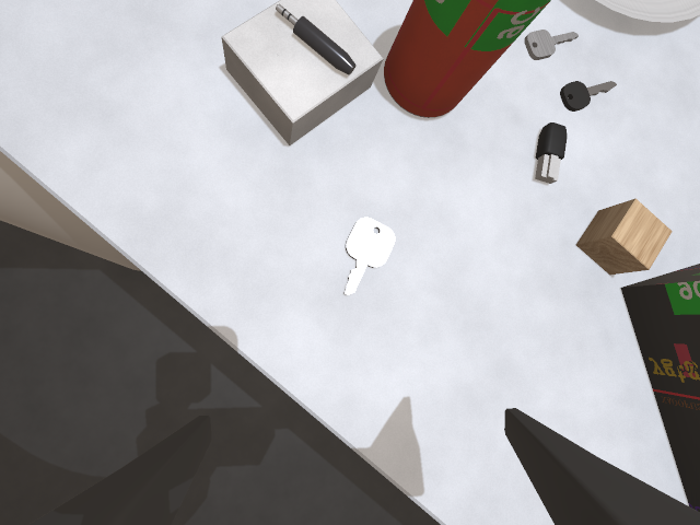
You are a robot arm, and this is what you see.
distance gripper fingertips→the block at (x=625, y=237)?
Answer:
0.199 m
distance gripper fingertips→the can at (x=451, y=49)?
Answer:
0.170 m
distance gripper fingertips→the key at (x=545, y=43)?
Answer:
0.278 m
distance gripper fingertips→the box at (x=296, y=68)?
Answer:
0.175 m
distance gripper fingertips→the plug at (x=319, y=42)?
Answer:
0.182 m
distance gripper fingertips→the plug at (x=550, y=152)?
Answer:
0.211 m
